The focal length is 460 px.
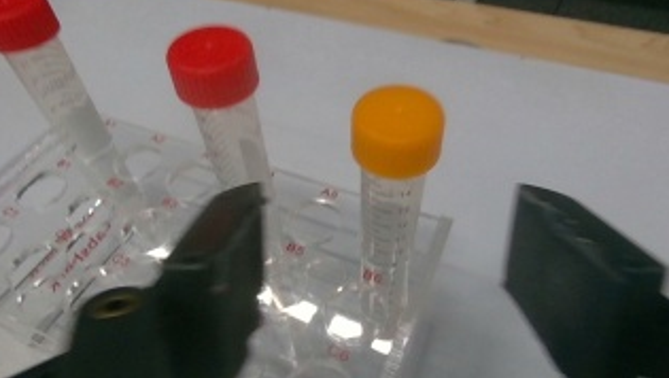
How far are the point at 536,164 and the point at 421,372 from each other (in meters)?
0.133

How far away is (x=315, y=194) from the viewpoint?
0.152 meters

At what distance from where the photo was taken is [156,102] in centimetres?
30.3

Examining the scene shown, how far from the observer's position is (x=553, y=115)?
0.898ft

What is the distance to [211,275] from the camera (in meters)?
0.068

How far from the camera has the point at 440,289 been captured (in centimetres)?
20.4

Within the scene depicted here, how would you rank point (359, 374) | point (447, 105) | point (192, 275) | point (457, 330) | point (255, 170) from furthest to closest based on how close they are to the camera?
1. point (447, 105)
2. point (457, 330)
3. point (255, 170)
4. point (359, 374)
5. point (192, 275)

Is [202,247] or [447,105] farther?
[447,105]

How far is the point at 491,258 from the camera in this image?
0.700 ft

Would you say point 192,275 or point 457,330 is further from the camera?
point 457,330

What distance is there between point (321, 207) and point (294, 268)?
23mm

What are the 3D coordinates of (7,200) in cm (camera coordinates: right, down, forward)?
(-11.2, 0.4, 15.8)

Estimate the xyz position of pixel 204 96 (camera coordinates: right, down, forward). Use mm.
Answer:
(-30, -22, 109)

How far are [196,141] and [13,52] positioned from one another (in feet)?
0.465

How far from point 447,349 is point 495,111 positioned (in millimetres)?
155

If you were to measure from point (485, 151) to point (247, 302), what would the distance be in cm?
20.7

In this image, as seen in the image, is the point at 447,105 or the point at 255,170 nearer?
the point at 255,170

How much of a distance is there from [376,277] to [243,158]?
5.1 centimetres

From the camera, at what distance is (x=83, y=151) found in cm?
16.8

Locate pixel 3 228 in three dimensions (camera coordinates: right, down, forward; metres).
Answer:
(-0.109, 0.013, 0.152)

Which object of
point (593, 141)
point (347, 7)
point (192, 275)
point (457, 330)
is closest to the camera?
point (192, 275)

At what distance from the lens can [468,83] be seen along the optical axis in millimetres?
298

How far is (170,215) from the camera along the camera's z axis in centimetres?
15.2
